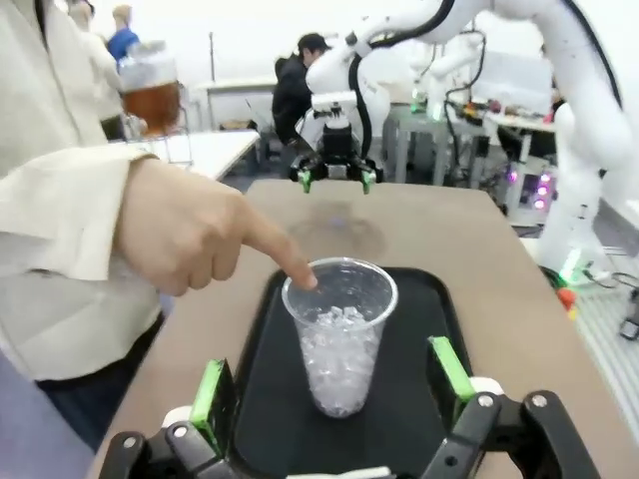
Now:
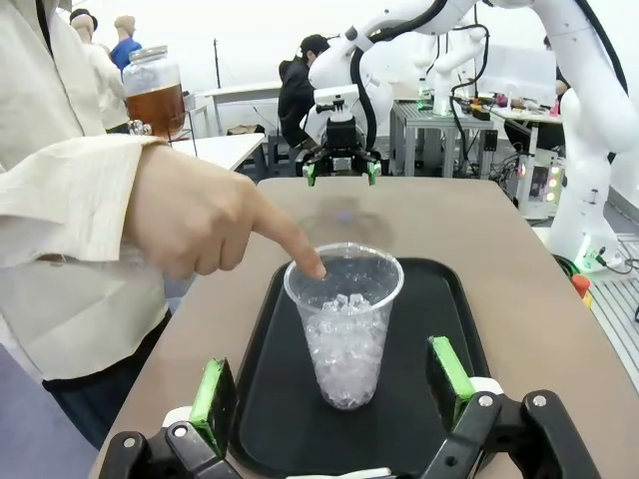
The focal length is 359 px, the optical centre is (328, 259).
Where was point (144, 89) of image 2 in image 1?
[140, 83]
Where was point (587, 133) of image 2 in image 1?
[580, 149]
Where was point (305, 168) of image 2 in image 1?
[300, 174]
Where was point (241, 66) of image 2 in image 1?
[235, 58]
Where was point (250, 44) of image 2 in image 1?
[246, 39]
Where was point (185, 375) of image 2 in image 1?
[179, 379]
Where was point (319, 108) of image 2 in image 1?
[316, 113]
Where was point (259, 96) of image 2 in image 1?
[253, 91]
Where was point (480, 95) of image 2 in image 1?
[474, 100]
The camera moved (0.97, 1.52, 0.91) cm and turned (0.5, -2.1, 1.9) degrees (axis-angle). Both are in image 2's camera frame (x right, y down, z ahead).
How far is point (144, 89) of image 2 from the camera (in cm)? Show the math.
Same point in image 1: (140, 83)
Lens distortion: too large to triangulate
Depth by eye: about 75.7 cm
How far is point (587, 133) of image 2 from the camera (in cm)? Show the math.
Same point in image 1: (580, 149)
Lens distortion: too large to triangulate
Depth by eye: about 56.1 cm
